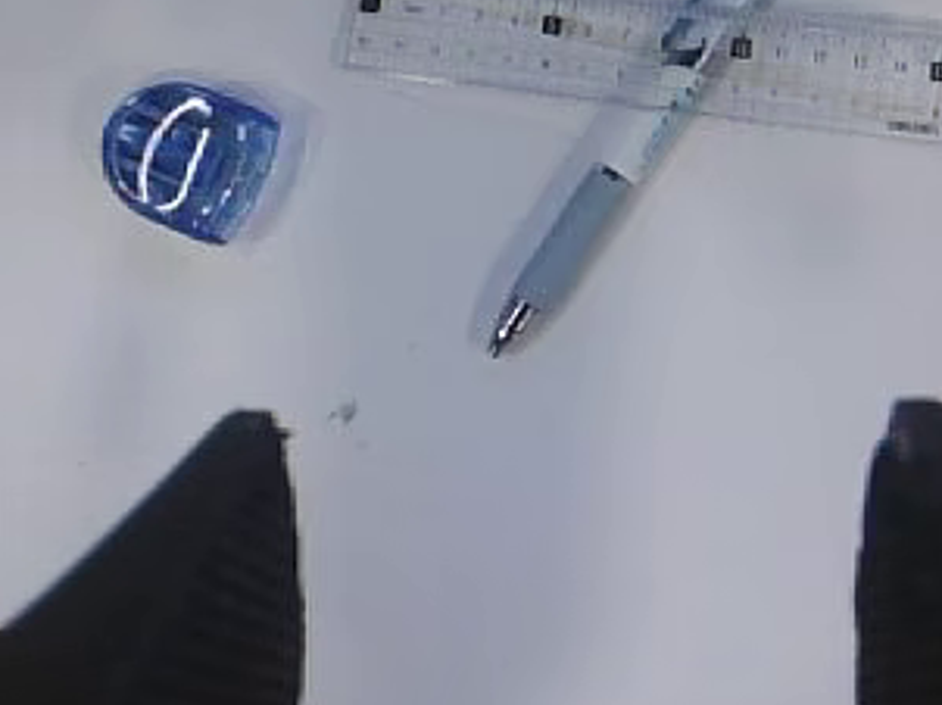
To drop the ruler at (815,70) out of the shot soonest, which way should the camera pan, right or left?
(a) left (b) right
(a)

From the camera's view, a person staring at the ruler at (815,70) hears 'look at the blue pencil sharpener at (191,154)'. Which way do they turn, right or left?
(a) left (b) right
(a)

